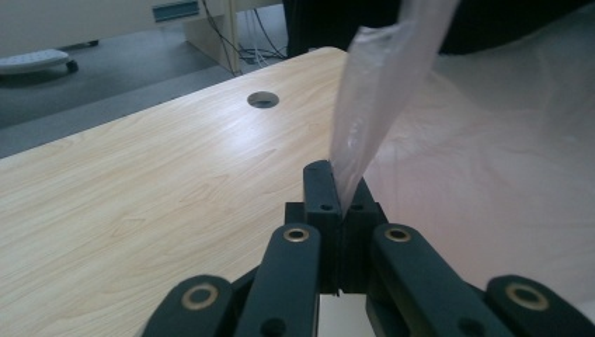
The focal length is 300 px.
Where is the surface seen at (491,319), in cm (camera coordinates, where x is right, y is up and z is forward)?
(3.1, -2.4, 4.8)

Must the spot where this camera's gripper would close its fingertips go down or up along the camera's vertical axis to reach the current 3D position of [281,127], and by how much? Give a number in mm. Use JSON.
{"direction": "up", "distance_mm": 64}

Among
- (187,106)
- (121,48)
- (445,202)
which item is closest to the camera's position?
(445,202)

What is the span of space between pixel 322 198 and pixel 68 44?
1510mm

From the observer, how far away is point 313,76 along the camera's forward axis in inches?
21.29

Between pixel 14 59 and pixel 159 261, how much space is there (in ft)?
5.906

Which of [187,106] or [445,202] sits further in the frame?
[187,106]

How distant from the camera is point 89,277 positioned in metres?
0.258

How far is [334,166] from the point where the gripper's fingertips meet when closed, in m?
0.008

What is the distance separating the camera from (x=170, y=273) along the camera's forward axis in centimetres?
26.6

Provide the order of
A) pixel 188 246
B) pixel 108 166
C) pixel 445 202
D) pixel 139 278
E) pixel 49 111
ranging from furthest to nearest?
pixel 49 111 > pixel 108 166 > pixel 445 202 > pixel 188 246 > pixel 139 278

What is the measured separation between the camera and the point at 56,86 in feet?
4.903

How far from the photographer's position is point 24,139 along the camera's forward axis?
1212 millimetres

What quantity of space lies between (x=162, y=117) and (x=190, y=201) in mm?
168

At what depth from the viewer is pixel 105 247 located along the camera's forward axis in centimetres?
27.9

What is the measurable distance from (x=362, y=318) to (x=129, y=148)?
0.328 m

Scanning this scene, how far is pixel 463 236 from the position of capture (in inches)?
11.86

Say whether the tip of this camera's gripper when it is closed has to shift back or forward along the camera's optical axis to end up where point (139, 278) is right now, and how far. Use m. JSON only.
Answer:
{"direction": "forward", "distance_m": 0.148}

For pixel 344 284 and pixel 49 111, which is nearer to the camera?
pixel 344 284

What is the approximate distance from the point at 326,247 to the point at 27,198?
370 mm

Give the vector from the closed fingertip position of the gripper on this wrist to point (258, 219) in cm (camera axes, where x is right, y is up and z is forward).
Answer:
(-5.0, -4.6, 20.0)

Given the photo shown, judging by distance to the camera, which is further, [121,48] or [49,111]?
[121,48]

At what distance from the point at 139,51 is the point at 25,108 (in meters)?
0.694

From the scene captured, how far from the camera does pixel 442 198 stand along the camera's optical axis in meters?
0.332

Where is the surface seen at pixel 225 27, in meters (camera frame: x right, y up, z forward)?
(-0.362, 0.713, 1.533)

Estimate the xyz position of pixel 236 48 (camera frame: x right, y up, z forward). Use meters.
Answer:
(-0.315, 0.626, 1.586)

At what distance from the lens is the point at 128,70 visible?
164.8 cm
